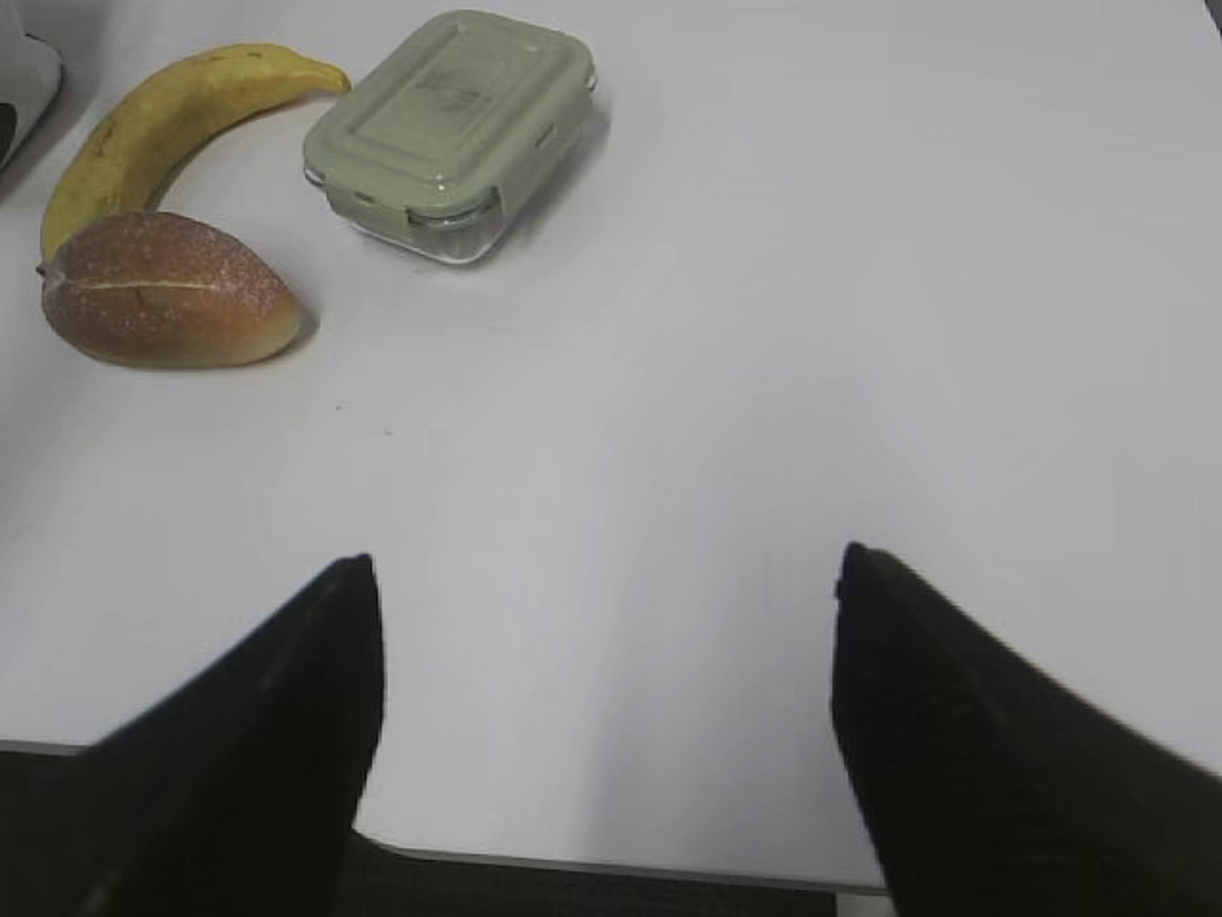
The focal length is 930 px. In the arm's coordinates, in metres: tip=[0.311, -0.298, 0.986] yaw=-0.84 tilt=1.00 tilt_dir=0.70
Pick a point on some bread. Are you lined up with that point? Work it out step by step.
Bread: pixel (170, 287)
Where the gripper would land if lowered straight down: (571, 871)
Error right in the picture ≈ -0.169 m
Error up in the picture ≈ 0.222 m
Picture right, in the arm's axes = (cos(yaw), sin(yaw)) = (cos(-0.84), sin(-0.84)) = (0.667, -0.745)
Picture up, in the arm's axes = (-sin(yaw), cos(yaw)) = (0.745, 0.667)
Move = error right × picture right + error up × picture up = -0.169 × (0.667, -0.745) + 0.222 × (0.745, 0.667) = (0.053, 0.274) m
Goal = tip + move = (0.311, -0.298) + (0.053, 0.274) = (0.364, -0.024) m
Length of the move = √(0.053² + 0.274²) = 0.279 m
Lined up (within 0.02 m)? 0.279 ≥ 0.02, so no
